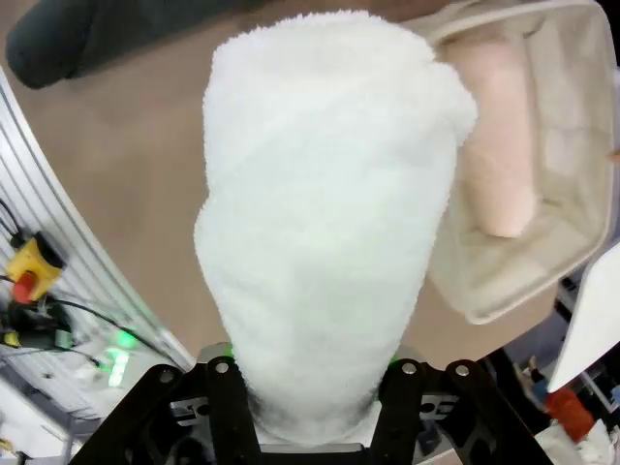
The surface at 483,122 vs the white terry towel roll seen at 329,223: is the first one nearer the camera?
nope

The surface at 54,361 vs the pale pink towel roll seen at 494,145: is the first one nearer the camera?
nope

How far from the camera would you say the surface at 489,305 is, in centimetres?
roughly 33.3 centimetres

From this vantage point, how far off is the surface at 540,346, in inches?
roughly 76.8 inches

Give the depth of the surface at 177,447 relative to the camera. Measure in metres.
roughly 0.095 metres

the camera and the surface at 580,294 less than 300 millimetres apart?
nope

